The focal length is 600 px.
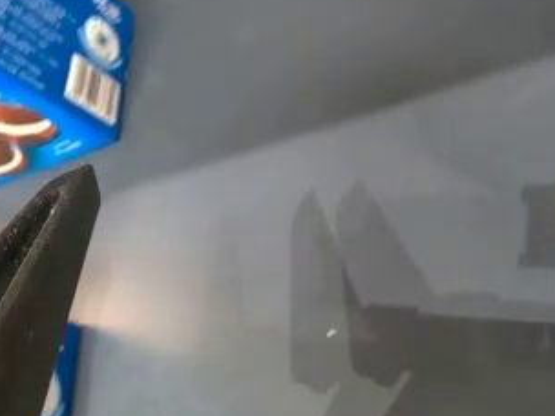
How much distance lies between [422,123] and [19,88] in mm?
163

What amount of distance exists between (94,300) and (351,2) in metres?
0.168

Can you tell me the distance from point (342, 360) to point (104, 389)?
0.104m

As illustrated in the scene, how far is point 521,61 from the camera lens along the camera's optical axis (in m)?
0.201

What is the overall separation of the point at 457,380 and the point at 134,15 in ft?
0.806

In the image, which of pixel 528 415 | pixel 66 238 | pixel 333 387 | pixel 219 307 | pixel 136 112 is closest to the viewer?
pixel 66 238

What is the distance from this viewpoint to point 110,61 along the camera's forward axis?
0.962 feet

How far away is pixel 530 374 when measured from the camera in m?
0.164

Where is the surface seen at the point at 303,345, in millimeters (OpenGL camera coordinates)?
(9, -47, -201)

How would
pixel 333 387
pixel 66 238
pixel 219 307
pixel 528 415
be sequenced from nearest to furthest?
pixel 66 238
pixel 528 415
pixel 333 387
pixel 219 307

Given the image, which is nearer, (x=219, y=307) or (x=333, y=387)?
(x=333, y=387)

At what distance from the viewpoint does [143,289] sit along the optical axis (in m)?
0.247

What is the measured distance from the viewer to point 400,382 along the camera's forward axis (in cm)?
18.0

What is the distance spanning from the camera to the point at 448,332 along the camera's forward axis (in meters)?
0.179

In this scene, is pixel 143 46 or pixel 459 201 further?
pixel 143 46

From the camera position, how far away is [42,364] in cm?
9.7

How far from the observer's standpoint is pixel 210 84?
0.893 feet

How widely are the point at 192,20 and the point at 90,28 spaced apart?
0.049 m

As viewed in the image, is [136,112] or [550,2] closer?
[550,2]

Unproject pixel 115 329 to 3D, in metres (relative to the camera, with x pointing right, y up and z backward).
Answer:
(-0.067, -0.051, -0.246)

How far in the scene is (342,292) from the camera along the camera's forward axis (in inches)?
7.93

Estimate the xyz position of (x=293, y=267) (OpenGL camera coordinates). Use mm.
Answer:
(6, -22, -215)

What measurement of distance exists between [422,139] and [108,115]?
0.500ft
